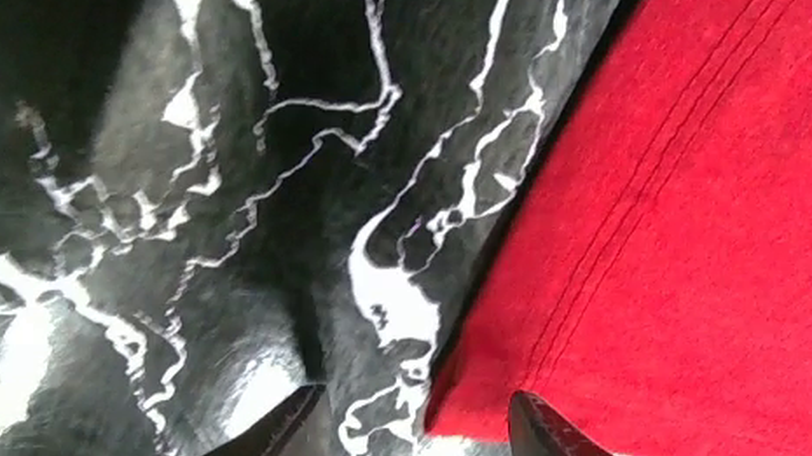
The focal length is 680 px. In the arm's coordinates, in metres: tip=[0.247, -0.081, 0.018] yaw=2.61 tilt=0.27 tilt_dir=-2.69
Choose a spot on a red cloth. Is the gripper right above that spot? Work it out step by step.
Red cloth: at (736, 280)
Where the gripper would land: (412, 378)
Offset right in the picture ~ 0.072 m
Offset up in the picture ~ 0.024 m
Picture right, in the arm's axes = (cos(yaw), sin(yaw)) = (cos(2.61), sin(2.61)) = (-0.862, 0.507)
Picture up, in the arm's axes = (-sin(yaw), cos(yaw)) = (-0.507, -0.862)
Move = offset right * picture right + offset up * picture up = 0.072 * (-0.862, 0.507) + 0.024 * (-0.507, -0.862) = (-0.074, 0.016) m
Target = tip + move = (0.247, -0.081) + (-0.074, 0.016) = (0.173, -0.065) m
Length of the move = sqrt((-0.074)**2 + 0.016**2) = 0.076 m
Lined up (within 0.02 m)? 0.076 >= 0.02, so no
